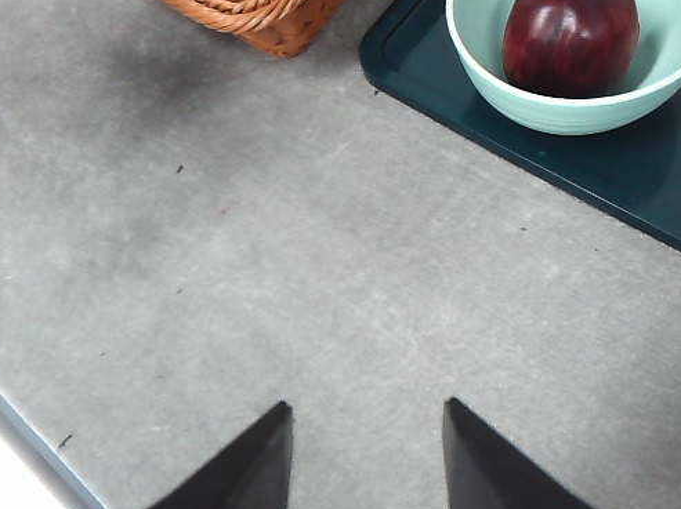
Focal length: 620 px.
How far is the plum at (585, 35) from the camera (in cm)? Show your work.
Real size ≈ 5.9 cm
Edge pixels: (509, 16), (636, 48)
Size in the image = √((636 − 509)² + (48 − 16)²) = 131 px
Distance = focal length × real size ÷ size in the image = 620 × 5.9 ÷ 131 = 27.9 cm
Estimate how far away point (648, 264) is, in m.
0.284
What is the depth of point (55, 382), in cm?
32.5
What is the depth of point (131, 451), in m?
0.302
